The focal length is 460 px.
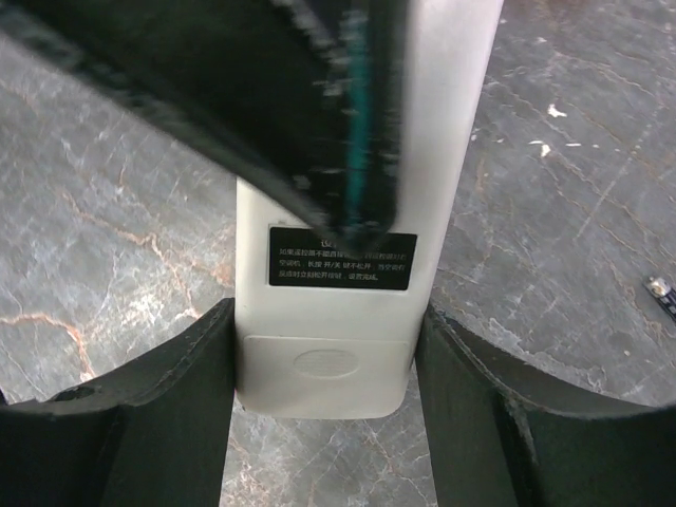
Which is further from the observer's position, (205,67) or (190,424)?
(190,424)

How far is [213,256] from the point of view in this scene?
255mm

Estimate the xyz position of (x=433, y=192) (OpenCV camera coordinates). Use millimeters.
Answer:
(22, -14, 107)

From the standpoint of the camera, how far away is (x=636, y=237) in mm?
260

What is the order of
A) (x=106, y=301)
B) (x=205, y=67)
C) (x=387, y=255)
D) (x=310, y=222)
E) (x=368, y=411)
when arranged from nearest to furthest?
1. (x=205, y=67)
2. (x=310, y=222)
3. (x=387, y=255)
4. (x=368, y=411)
5. (x=106, y=301)

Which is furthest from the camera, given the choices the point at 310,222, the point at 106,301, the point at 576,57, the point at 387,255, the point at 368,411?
the point at 576,57

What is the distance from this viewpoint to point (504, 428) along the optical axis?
0.069m

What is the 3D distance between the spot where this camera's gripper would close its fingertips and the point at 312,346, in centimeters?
2.4

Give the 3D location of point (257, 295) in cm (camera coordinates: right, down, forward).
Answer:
(-2.1, 1.1, 11.9)

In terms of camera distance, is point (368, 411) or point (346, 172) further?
point (368, 411)

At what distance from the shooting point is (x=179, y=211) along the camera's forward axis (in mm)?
259

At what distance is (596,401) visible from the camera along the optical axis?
2.75 inches

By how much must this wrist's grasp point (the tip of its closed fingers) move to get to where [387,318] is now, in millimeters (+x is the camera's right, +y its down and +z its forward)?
(16, 0, -25)

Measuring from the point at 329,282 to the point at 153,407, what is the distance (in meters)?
0.056

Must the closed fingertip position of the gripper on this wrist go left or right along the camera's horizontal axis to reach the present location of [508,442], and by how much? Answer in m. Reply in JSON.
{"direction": "right", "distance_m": 0.029}

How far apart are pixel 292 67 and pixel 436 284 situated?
20.3 cm

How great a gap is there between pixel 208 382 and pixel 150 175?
19.3 centimetres

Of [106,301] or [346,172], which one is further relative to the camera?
[106,301]

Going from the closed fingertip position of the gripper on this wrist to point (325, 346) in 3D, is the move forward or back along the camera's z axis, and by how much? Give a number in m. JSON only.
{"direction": "back", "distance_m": 0.022}

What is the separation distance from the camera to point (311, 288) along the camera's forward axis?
118mm

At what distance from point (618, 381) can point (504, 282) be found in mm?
81

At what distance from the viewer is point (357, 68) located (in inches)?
2.74

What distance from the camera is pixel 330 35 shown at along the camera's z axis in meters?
0.066

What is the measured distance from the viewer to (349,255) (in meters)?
0.113

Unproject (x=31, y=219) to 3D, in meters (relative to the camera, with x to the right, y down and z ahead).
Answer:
(-0.175, -0.020, 0.257)

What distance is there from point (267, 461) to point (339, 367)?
138 millimetres
